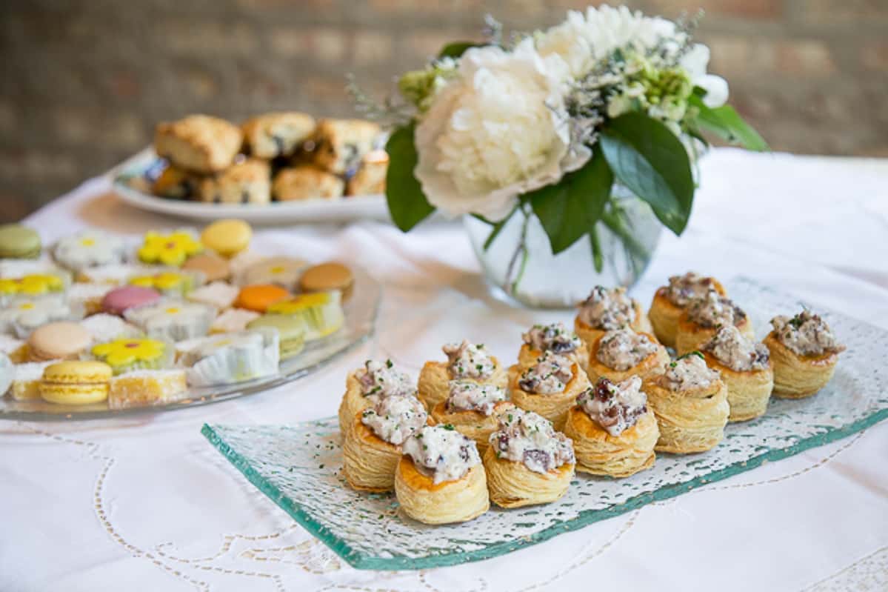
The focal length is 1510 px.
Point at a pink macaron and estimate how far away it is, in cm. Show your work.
Position in the image: (128, 298)
Edge pixels: (102, 304), (159, 293)
Apparent span = sqrt((159 - 102)^2 + (304 - 293)^2) = 58 px
Actual span ≈ 4.3 cm
Depth = focal length * actual span / apparent span = 1510 * 4.3 / 58 = 111.9 cm
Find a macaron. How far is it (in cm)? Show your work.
Position in the image: (75, 382)
Edge pixels: (39, 387), (110, 378)
Apparent span = sqrt((110 - 39)^2 + (387 - 378)^2) = 72 px
Actual span ≈ 4.7 cm
Depth = focal length * actual span / apparent span = 1510 * 4.7 / 72 = 98.6 cm
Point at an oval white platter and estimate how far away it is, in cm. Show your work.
Position in the image: (245, 210)
Edge pixels: (115, 188), (389, 218)
Apparent span = sqrt((389 - 115)^2 + (218 - 188)^2) = 276 px
Actual span ≈ 24.5 cm
Depth = focal length * actual span / apparent span = 1510 * 24.5 / 276 = 134.0 cm
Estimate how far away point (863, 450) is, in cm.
90.4
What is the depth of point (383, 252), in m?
1.276
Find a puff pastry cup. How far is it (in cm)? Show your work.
Position in the image: (527, 461)
Edge pixels: (526, 412), (527, 505)
Apparent span = sqrt((527 - 526)^2 + (505 - 412)^2) = 93 px
Actual span ≈ 5.2 cm
Depth = focal length * actual span / apparent span = 1510 * 5.2 / 93 = 84.4 cm
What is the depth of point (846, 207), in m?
1.322
